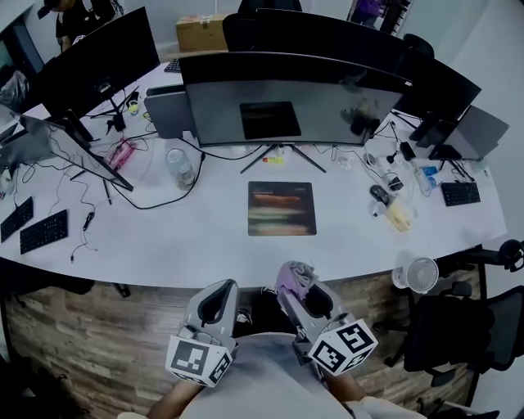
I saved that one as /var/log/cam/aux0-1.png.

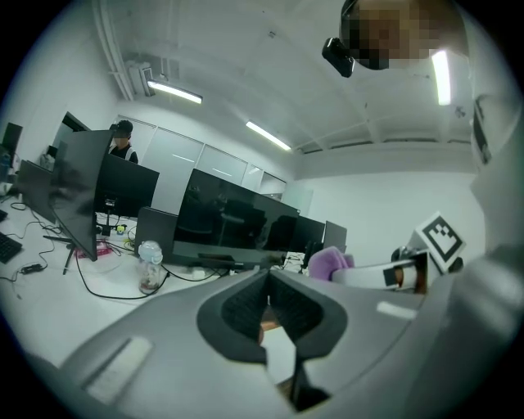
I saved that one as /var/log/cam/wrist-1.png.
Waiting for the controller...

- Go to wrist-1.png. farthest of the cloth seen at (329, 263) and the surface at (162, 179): surface at (162, 179)
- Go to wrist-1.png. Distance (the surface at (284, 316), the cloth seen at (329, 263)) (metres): 0.10
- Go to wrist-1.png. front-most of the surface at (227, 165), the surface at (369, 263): surface at (369, 263)
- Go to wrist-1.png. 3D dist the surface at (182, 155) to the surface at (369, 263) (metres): 4.53
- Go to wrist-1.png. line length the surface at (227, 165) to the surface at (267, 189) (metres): 1.34
